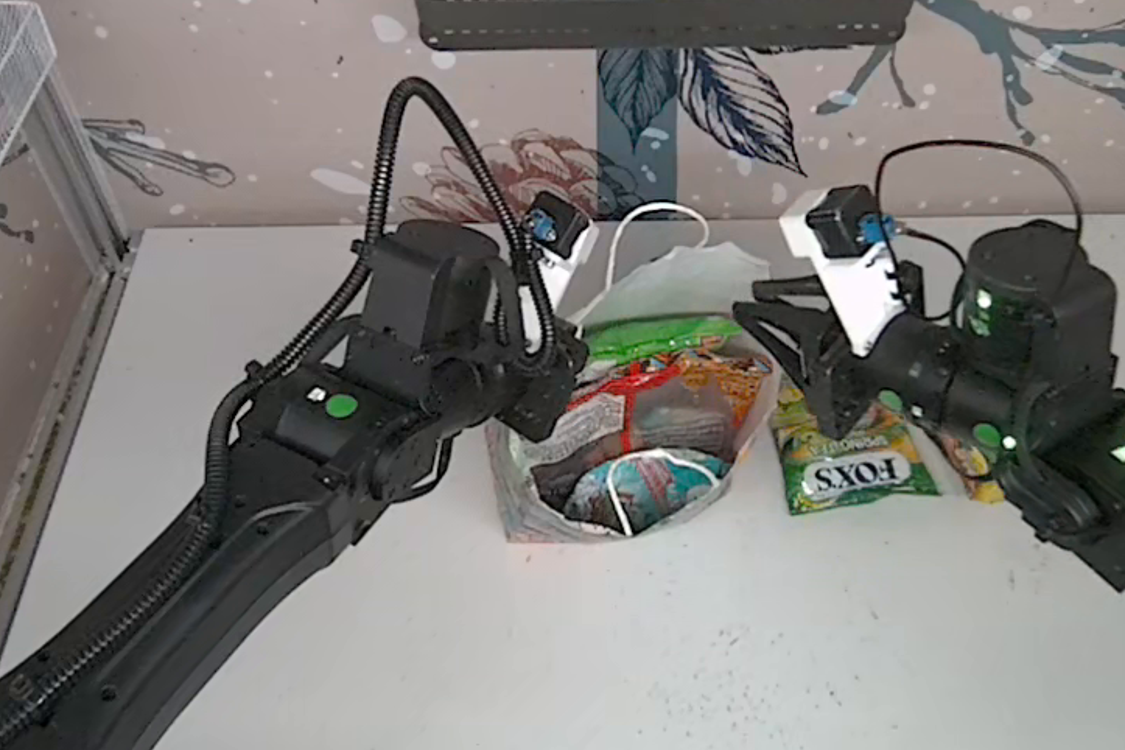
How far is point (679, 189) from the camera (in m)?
1.240
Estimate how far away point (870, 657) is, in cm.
94.0
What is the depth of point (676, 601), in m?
0.960
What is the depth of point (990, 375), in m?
0.583
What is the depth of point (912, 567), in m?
0.982
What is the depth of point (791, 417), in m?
1.049
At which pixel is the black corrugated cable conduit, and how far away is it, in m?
(358, 263), 0.600 m
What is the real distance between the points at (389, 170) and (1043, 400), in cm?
34.8
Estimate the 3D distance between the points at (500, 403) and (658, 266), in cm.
19.7
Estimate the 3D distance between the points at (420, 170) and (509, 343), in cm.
57.6
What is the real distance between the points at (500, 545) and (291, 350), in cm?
43.3
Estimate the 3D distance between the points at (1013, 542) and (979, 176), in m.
0.430
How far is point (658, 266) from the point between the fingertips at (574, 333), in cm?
8.0
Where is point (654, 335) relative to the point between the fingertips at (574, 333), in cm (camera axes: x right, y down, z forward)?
5.9, 0.1, 5.7
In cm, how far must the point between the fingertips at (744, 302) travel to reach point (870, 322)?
10.6
